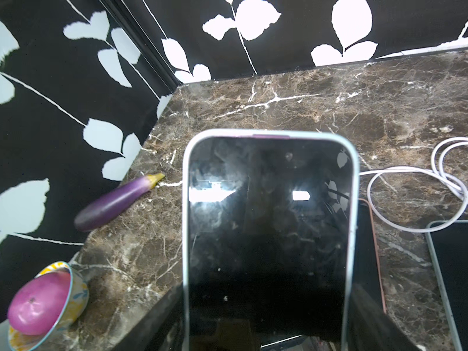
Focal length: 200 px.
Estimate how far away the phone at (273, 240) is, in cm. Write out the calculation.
Real size ≈ 7.2 cm
Edges: (183, 239), (354, 242)
Apparent size = √((354 − 183)² + (242 − 239)²) = 171 px
Distance from the camera = focal length × real size ÷ apparent size = 200 × 7.2 ÷ 171 = 8.4 cm
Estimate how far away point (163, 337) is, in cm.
7.2
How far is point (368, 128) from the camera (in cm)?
34.3
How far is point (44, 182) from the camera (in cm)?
40.3
